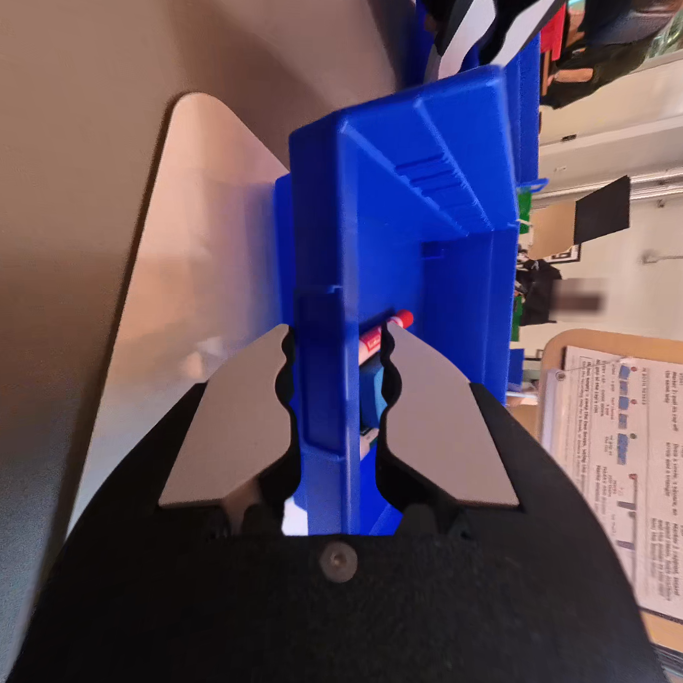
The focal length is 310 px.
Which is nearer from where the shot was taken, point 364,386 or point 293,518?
point 293,518

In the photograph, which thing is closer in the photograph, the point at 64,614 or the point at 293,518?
the point at 64,614

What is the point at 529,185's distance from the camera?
0.453 m

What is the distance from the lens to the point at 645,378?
1.273 feet

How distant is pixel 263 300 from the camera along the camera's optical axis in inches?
6.35

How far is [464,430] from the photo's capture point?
0.077 meters

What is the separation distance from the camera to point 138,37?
0.347 ft

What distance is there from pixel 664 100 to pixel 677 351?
18.974 ft

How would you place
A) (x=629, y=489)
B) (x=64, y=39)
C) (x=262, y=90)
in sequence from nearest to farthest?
(x=64, y=39), (x=262, y=90), (x=629, y=489)

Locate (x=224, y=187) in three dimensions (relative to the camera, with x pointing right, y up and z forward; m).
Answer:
(-0.052, 0.068, 0.137)

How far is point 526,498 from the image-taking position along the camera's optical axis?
62 millimetres

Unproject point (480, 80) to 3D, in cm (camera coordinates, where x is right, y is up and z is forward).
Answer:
(4.6, 8.7, 10.4)

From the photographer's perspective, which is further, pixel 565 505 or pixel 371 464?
pixel 371 464

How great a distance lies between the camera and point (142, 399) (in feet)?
0.370

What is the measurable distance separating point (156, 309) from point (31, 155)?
5.2cm

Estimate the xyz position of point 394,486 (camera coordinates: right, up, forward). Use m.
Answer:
(0.013, -0.034, 0.072)

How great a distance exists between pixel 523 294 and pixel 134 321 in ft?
8.584

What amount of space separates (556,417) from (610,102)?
5964 millimetres

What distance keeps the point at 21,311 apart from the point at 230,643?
99mm

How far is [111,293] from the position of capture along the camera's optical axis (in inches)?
4.05

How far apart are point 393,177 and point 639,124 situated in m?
5.712

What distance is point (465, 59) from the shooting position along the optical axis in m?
0.267

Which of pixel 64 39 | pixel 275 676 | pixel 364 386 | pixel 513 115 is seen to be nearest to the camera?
pixel 275 676
